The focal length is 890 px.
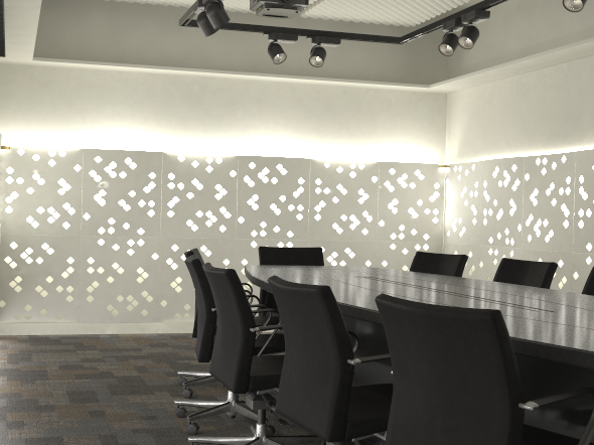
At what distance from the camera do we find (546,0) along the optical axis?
20.7 ft

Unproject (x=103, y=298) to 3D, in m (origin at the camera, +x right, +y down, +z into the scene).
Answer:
(-1.46, 0.57, 6.65)

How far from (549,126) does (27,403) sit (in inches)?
155

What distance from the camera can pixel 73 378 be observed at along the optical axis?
499 cm

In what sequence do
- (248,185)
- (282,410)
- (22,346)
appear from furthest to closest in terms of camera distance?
(248,185), (22,346), (282,410)

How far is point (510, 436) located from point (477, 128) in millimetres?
5397

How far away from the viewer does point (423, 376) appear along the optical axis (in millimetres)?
2185

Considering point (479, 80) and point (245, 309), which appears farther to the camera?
point (479, 80)

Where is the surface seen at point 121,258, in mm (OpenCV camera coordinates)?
(-1330, 271, 6708)

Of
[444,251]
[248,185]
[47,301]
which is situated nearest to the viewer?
[47,301]

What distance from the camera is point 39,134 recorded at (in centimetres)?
663

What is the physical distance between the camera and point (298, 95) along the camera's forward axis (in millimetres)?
7263

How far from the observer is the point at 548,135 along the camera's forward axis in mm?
6241

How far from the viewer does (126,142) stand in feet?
22.4

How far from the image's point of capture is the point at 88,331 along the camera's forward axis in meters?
6.77

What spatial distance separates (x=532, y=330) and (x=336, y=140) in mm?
5040

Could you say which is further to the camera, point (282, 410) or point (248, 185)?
point (248, 185)

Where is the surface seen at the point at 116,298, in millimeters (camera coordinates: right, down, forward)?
(-1363, 573, 6678)

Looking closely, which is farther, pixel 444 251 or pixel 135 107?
pixel 444 251

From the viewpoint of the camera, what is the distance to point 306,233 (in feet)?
23.5

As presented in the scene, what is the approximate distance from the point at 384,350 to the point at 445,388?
126 centimetres

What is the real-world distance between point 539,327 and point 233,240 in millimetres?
4609

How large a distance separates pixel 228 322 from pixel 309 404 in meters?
0.71
